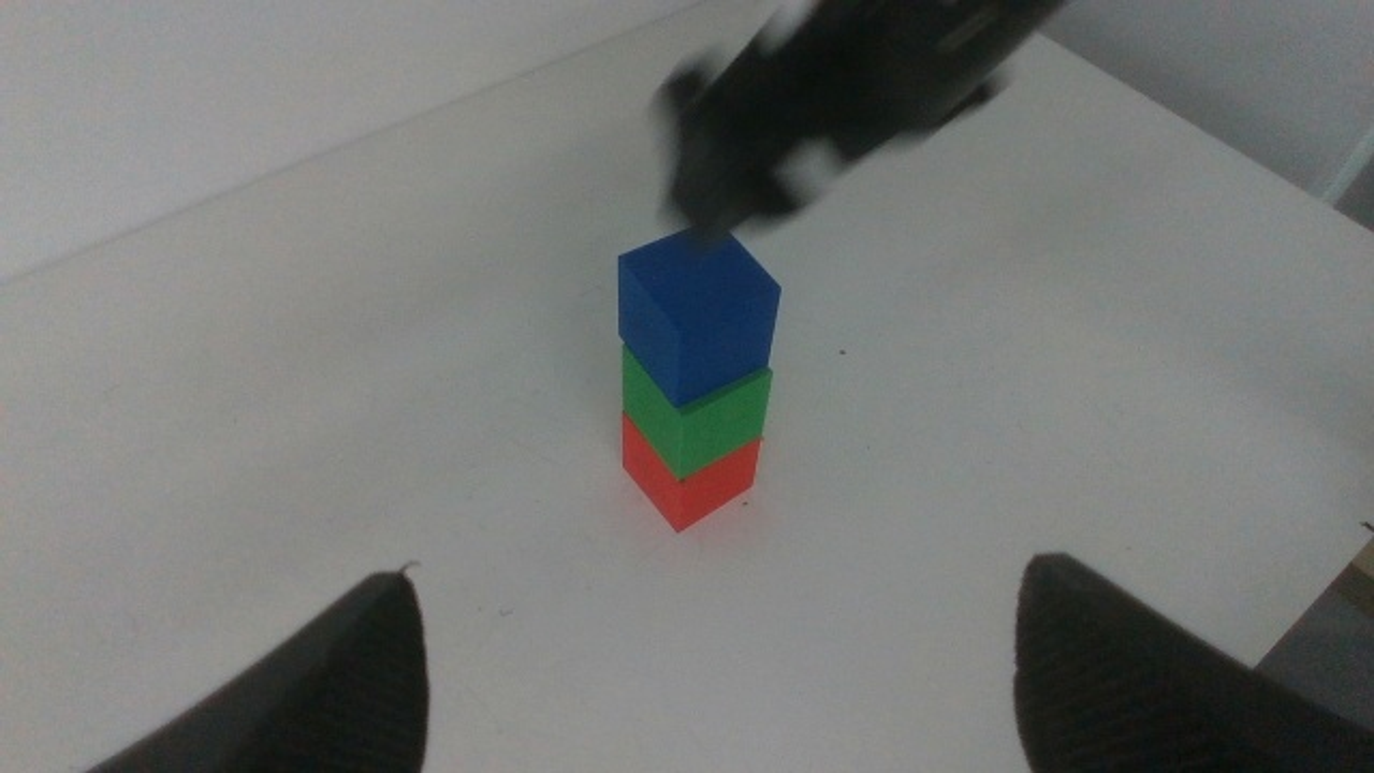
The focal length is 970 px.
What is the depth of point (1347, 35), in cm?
69.5
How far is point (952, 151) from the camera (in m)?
0.704
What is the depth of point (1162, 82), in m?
0.823
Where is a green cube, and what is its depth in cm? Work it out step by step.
Location: (694, 432)
Endpoints: (625, 409), (760, 429)
Apparent span = √((760 - 625)² + (429 - 409)²) = 136 px
Physical span ≈ 6.7 cm
Depth = focal length × physical span / apparent span = 970 × 6.7 / 136 = 47.8 cm
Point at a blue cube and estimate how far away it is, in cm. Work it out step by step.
Location: (698, 290)
Endpoints: (666, 237), (732, 382)
Apparent span = √((732 - 666)² + (382 - 237)²) = 159 px
Physical span ≈ 6.9 cm
Depth = focal length × physical span / apparent span = 970 × 6.9 / 159 = 42.1 cm
